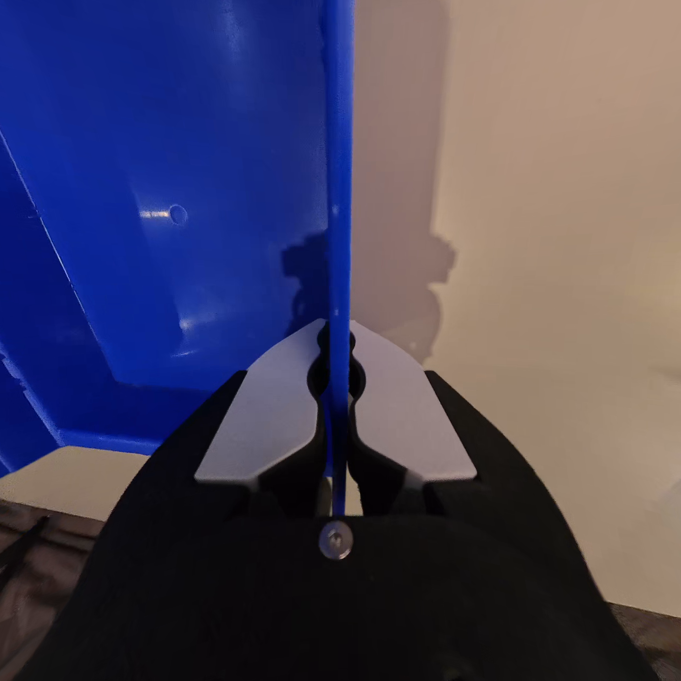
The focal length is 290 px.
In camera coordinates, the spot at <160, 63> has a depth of 5.1 inches.
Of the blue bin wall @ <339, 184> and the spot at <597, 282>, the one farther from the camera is the spot at <597, 282>.
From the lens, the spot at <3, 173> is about 6.2 inches away.
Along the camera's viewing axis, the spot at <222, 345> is 7.8 inches out.
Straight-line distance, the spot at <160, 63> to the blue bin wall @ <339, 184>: 5.4 inches.
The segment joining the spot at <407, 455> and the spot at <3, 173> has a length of 9.8 inches.
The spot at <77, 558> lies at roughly 16.4 inches from the camera.
